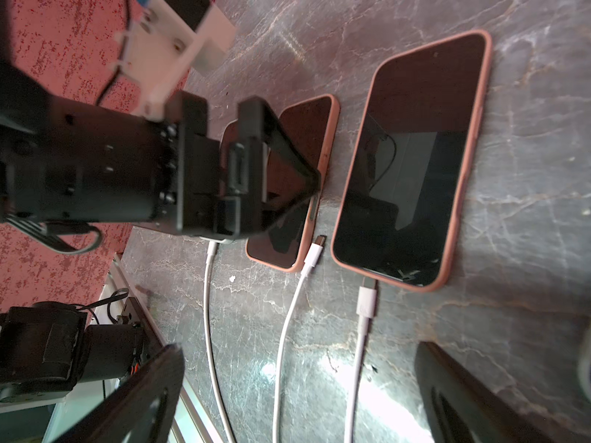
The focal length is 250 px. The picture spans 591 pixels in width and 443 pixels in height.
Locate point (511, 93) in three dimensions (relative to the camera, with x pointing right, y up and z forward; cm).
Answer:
(12.1, 6.7, 13.8)

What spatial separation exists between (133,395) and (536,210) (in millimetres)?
178

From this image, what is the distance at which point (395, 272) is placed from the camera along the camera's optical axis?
0.149 metres

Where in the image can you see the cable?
(284, 330)

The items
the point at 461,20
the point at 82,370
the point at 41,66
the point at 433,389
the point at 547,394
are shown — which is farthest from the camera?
the point at 41,66

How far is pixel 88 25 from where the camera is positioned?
492 mm

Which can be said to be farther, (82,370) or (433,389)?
(82,370)

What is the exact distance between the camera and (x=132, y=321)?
388mm

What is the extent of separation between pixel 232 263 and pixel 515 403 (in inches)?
9.09

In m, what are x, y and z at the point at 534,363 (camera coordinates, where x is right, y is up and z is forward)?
(0.103, -0.057, 0.108)

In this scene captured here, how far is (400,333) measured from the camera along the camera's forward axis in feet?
0.477

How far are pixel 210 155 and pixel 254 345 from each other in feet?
0.516

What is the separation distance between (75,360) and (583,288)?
432 mm

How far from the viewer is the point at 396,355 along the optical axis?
0.144m

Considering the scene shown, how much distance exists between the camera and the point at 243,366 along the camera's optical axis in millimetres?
220

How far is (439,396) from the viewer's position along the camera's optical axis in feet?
0.254

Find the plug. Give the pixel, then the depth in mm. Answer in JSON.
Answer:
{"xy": [318, 242], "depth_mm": 200}

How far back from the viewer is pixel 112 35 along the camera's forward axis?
0.519m
